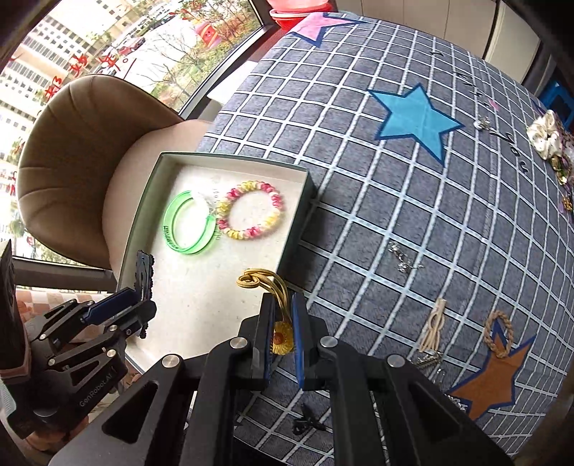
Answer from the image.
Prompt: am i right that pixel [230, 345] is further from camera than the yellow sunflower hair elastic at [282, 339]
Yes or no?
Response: no

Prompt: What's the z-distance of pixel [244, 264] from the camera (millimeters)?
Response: 226 mm

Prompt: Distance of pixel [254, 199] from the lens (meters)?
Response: 0.233 m

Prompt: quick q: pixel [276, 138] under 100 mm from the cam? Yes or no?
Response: no

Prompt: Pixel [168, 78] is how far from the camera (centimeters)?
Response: 92.6 cm

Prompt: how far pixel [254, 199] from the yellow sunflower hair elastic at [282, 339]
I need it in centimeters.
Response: 15.7 cm

